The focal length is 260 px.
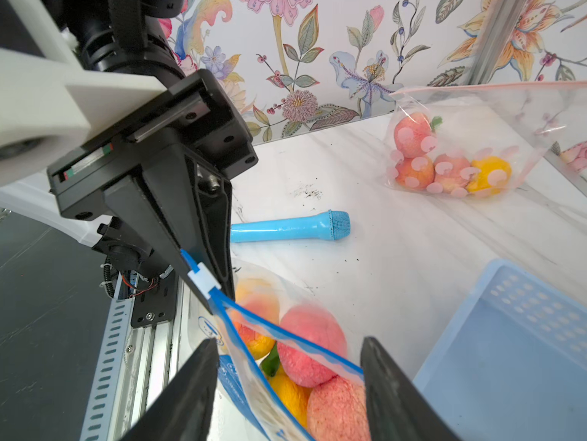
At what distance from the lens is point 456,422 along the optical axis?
0.312 metres

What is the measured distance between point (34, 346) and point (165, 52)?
1.712 ft

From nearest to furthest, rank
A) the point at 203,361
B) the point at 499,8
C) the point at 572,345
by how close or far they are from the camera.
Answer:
the point at 203,361
the point at 572,345
the point at 499,8

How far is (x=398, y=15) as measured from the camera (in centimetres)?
51.8

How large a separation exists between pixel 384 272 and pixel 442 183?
0.576 ft

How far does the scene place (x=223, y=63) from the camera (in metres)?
0.526

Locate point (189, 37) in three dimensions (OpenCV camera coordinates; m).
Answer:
(-0.202, -0.331, 0.478)

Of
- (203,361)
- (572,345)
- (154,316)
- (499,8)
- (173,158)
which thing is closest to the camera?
(203,361)

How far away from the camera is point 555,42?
18.43 inches

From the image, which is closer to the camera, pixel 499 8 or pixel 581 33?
pixel 581 33

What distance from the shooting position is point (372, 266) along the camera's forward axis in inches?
16.69

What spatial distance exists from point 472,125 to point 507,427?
1.152 feet

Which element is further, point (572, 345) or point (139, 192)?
point (572, 345)

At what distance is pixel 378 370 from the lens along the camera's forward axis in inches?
3.21

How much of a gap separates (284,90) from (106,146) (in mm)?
543

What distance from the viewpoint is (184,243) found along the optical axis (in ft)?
0.387

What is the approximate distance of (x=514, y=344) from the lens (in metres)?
0.344

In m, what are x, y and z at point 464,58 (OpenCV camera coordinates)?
(0.415, -0.367, 0.614)

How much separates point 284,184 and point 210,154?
390mm

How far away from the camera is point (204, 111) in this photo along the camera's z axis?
5.05 inches

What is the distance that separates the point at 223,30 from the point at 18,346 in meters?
0.629

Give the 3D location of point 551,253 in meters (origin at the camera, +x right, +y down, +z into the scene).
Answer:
(0.392, 0.047, 0.402)

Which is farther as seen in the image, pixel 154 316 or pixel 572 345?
pixel 154 316
